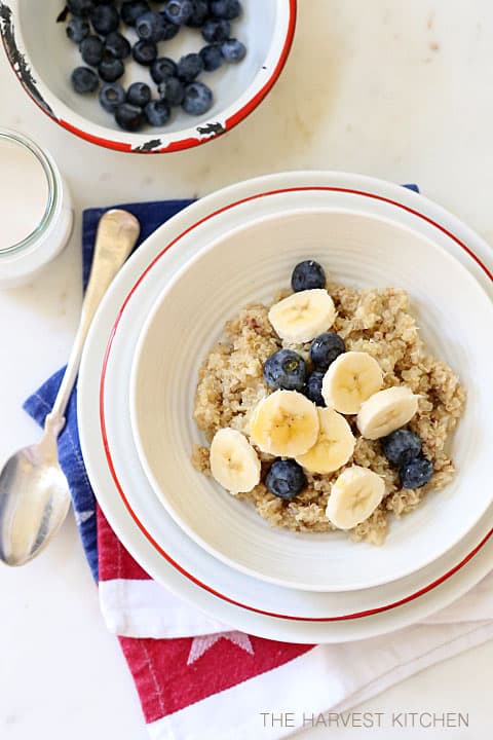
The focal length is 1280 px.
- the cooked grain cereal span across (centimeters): 12.2
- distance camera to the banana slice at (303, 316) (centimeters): 59.2
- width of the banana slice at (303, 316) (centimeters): 2.9
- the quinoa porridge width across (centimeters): 12.5
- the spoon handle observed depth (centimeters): 63.3
